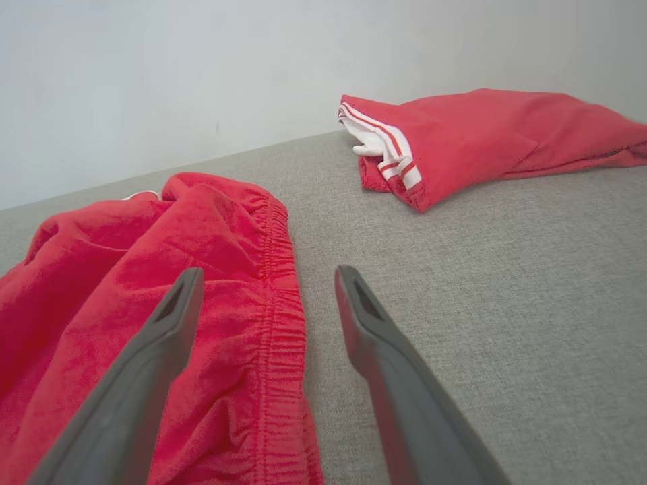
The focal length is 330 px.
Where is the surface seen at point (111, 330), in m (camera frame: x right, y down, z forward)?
(-0.094, 0.039, 0.133)

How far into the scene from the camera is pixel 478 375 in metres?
0.15

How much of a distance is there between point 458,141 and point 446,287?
120 millimetres

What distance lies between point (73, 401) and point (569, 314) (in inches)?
9.07

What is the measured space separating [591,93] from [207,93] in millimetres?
639

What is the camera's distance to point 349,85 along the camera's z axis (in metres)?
0.56

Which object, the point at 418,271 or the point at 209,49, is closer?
the point at 418,271

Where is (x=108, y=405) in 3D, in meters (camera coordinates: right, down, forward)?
(-0.041, 0.031, 0.056)

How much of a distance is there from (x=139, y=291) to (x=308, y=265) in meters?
0.10

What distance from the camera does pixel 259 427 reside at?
4.70 inches

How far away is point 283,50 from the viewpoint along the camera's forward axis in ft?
1.72

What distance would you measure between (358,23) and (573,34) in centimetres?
33.5

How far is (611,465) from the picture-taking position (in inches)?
4.70

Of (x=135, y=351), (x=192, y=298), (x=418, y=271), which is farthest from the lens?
(x=418, y=271)

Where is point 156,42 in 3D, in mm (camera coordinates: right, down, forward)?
(-254, -306, 493)

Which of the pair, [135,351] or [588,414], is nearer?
[135,351]

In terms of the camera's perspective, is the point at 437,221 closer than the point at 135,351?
No

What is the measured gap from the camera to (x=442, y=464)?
2.14 inches

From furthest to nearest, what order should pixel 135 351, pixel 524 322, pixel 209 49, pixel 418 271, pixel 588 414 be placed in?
pixel 209 49, pixel 418 271, pixel 524 322, pixel 588 414, pixel 135 351

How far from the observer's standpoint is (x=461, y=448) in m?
0.06

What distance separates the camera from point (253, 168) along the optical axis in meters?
0.36

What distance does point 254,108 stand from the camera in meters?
0.56

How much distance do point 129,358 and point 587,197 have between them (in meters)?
0.28
